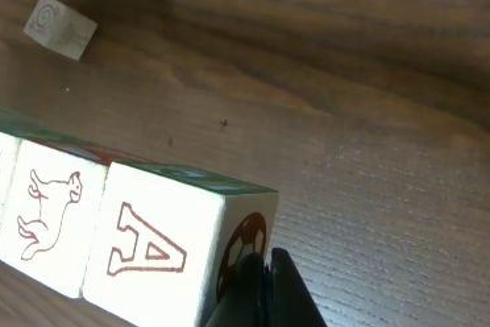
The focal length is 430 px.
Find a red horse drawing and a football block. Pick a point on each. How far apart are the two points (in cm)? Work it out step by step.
Red horse drawing: pixel (55, 193), depth ≈ 9.1 cm
Football block: pixel (185, 216), depth ≈ 8.0 cm
Offset across the image ≈ 3.0 cm
Depth offset = 9.1 − 8.0 = 1.1 cm
Distance = √(offset across the image² + depth offset²) = √(3.0² + 1.1²) = 3.2 cm
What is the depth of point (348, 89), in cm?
22.1
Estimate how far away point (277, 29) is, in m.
0.244
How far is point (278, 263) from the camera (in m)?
0.084
